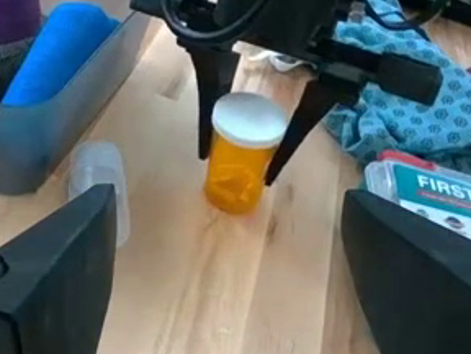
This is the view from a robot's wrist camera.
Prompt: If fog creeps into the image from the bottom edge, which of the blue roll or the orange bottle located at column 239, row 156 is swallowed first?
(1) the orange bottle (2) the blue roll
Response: (1) the orange bottle

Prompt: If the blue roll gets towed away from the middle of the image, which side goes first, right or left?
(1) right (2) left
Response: (2) left

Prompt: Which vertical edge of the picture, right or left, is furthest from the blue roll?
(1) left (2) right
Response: (2) right

